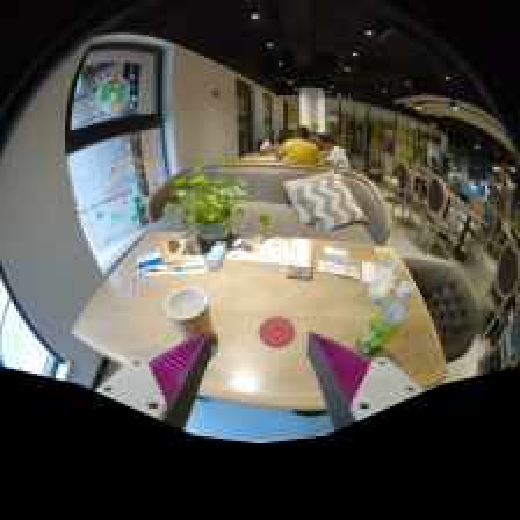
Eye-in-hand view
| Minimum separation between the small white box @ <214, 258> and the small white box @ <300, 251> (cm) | 22 cm |
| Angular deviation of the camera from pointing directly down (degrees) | 52° |
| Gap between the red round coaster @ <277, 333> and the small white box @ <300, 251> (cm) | 16 cm |
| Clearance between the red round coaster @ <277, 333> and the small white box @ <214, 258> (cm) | 25 cm |
